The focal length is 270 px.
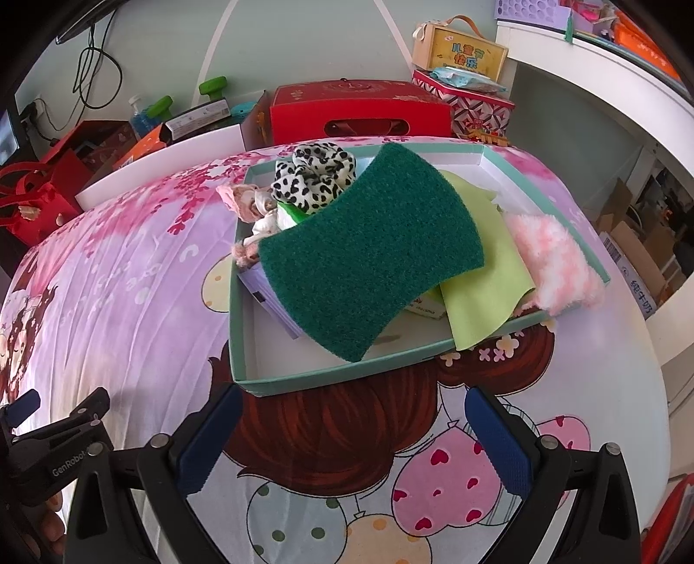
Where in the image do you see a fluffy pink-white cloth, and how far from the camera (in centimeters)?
(559,264), 11.5 centimeters

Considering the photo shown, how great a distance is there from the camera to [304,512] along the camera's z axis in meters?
0.11

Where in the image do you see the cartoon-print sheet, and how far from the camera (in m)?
(129, 269), 0.210 m

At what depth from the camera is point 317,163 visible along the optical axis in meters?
0.14

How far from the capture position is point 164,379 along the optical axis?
0.496 feet

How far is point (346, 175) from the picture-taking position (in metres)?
0.15

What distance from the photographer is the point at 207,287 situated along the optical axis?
195mm

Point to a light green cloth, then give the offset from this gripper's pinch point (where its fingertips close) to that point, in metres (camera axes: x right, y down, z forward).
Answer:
(485,277), offset (0.068, -0.051, -0.005)

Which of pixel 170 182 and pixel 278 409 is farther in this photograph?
pixel 170 182

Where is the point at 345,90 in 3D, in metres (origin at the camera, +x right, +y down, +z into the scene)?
(-0.013, -0.431, 0.403)

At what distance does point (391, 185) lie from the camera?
112mm

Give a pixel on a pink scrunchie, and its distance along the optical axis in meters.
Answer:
(241, 200), 0.177 meters

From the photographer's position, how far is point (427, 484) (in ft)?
0.39

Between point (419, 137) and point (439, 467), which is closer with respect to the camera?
point (439, 467)

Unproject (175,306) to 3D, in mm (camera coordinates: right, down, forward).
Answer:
(-145, 0, 185)

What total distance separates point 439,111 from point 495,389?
49.2 cm

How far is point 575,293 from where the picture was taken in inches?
4.26

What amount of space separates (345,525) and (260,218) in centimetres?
20.9

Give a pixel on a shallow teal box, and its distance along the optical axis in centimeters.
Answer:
[329,376], 13.5 centimeters

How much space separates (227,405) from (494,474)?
144 millimetres

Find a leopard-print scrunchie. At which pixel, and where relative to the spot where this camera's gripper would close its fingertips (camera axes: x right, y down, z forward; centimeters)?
(312, 173), offset (-2.4, -11.7, 1.6)

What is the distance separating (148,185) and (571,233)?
0.58 meters

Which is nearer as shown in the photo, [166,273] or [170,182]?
[166,273]
